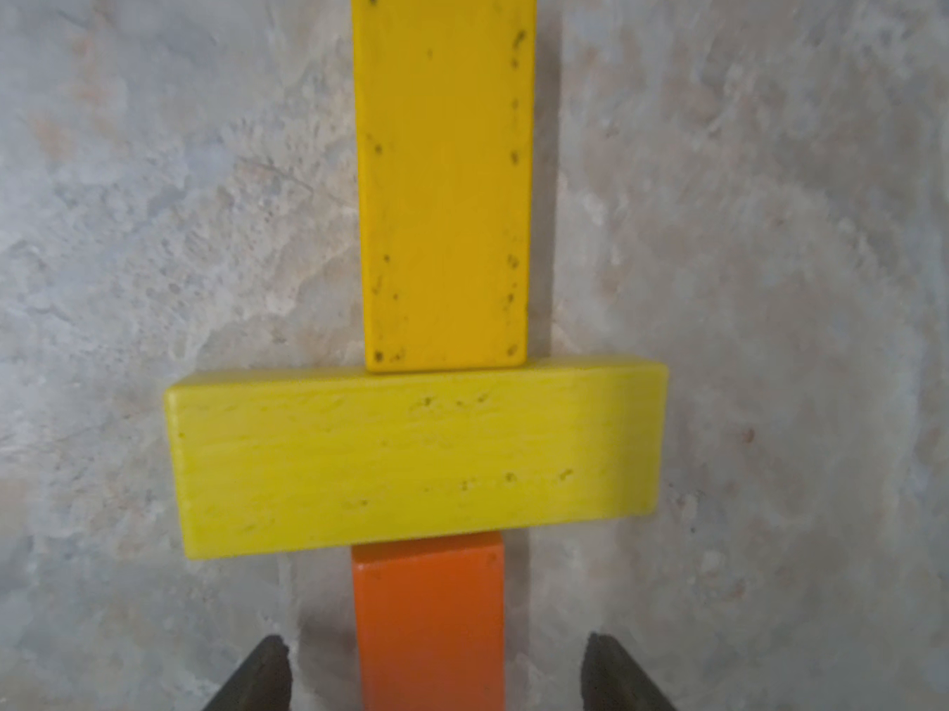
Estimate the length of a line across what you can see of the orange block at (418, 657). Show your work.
Actual size ≈ 2.9 cm
Edge pixels: (359, 658), (503, 657)
Size in pixels = sqrt((503 - 359)^2 + (658 - 657)^2) = 144 px
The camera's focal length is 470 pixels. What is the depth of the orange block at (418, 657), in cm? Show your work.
Depth = focal length * actual size / size in pixels = 470 * 2.9 / 144 = 9.5 cm
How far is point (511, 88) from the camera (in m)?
0.079
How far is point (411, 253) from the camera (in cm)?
8.1
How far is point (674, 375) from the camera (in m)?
0.110
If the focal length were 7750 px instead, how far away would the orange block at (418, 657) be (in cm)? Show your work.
Depth = focal length * actual size / size in pixels = 7750 * 2.9 / 144 = 156.1 cm
